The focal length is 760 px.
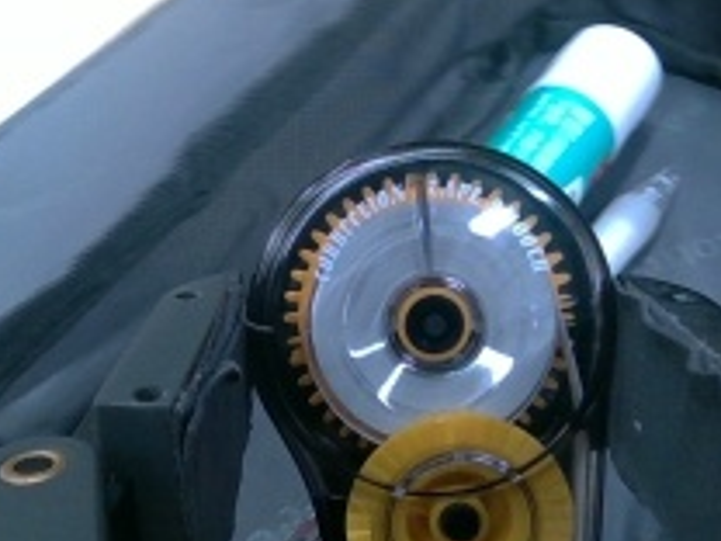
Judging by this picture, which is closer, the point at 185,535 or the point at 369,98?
the point at 185,535

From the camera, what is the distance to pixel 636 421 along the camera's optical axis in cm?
8.9

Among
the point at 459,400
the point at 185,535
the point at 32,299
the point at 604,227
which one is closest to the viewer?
the point at 185,535

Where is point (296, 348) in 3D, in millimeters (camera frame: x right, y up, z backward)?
(-8, -10, -95)

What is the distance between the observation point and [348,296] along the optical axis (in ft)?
0.312

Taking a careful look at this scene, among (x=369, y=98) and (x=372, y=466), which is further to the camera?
(x=369, y=98)

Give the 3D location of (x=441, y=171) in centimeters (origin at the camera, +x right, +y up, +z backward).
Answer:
(1.0, 1.2, -9.6)

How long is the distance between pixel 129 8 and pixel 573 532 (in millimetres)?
232

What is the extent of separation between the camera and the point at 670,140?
0.190m

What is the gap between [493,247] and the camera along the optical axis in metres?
0.094

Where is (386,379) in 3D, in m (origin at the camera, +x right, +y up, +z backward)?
(0.003, -0.014, -0.093)

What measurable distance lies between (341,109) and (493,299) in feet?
0.300

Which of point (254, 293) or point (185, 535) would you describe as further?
point (254, 293)

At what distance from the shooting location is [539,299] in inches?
3.69

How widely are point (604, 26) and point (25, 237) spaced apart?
15.5 cm

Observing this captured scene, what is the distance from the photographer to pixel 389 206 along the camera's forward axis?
9.6cm

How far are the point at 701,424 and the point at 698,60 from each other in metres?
0.150

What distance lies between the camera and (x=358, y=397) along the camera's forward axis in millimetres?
93

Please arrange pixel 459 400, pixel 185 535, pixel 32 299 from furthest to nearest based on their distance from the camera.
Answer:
pixel 32 299
pixel 459 400
pixel 185 535

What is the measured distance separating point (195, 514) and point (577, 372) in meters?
0.049

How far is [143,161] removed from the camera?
14.6cm

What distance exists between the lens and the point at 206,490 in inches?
3.11

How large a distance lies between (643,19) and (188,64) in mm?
117
